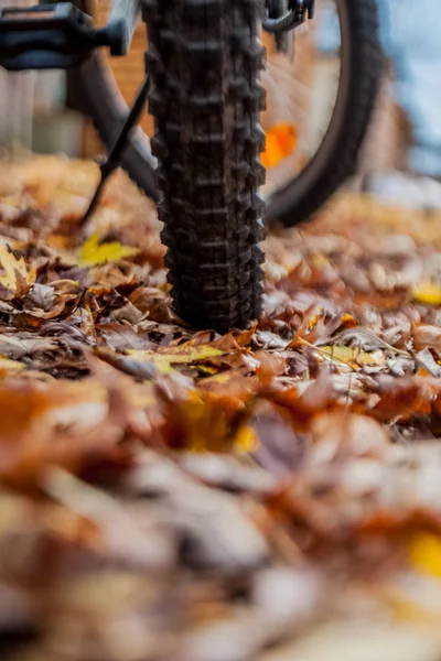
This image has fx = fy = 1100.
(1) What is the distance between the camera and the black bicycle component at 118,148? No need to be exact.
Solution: approx. 130 cm
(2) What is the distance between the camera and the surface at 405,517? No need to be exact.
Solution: approx. 73 cm
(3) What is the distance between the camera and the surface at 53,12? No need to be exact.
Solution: approx. 99 cm
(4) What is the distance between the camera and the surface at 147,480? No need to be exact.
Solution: approx. 74 cm
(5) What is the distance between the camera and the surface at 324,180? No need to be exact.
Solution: approx. 144 cm
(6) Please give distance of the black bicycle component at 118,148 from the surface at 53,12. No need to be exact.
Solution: approx. 32 cm
